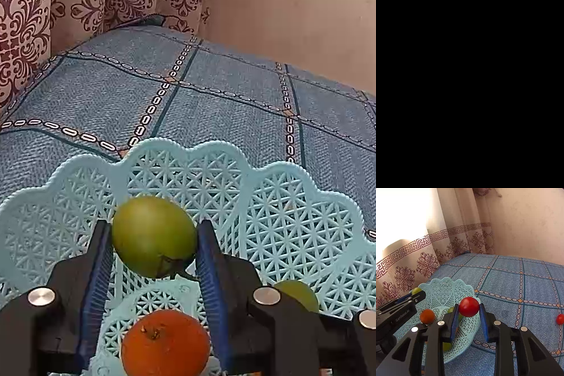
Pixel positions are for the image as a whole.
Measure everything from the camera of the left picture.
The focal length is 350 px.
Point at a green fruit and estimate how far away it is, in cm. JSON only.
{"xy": [152, 235], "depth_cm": 10.8}
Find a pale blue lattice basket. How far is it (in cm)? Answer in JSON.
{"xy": [296, 203], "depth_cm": 18.9}
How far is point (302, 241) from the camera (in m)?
0.184
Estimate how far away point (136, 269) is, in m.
0.111
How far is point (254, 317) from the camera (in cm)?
7.5
